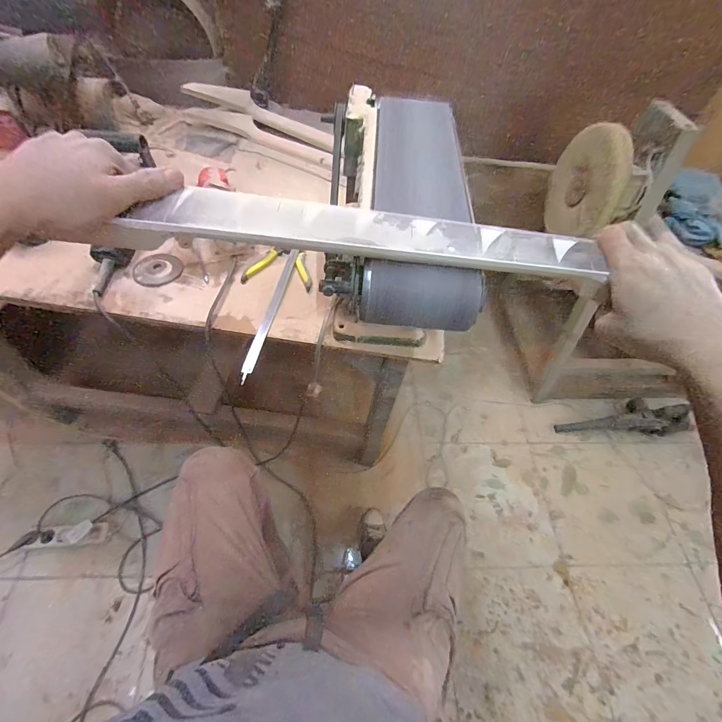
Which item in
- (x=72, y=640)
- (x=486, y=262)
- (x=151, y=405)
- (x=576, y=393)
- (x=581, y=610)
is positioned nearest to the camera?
(x=486, y=262)

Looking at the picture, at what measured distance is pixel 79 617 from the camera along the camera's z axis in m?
0.883

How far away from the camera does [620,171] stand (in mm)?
790

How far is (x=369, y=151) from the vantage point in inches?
17.32

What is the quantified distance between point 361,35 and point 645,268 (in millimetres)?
1150

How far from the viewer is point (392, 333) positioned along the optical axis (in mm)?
600

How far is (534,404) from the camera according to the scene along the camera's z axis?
146.6 centimetres

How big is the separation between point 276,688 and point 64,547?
1034 mm

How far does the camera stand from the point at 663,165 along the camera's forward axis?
87.6 cm

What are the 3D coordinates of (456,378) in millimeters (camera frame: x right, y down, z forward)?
(370, 74, 1388)

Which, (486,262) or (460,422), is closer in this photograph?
(486,262)

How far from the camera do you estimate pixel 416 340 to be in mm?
593

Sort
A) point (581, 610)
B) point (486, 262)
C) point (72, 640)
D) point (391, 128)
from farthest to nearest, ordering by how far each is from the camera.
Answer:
point (581, 610)
point (72, 640)
point (391, 128)
point (486, 262)

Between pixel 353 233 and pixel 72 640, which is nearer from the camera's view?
pixel 353 233

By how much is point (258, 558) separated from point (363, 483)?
0.653m

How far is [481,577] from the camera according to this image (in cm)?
103.7

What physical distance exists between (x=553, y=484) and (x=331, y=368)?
0.873 meters

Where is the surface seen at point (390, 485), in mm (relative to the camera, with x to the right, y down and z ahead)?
(98, 427, 1186)

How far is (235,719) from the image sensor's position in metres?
0.242

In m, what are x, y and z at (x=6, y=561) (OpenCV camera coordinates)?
(-0.995, 0.564, 0.927)

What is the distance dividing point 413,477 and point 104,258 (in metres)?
1.045

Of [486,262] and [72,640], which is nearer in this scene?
[486,262]

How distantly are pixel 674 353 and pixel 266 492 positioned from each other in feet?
3.456
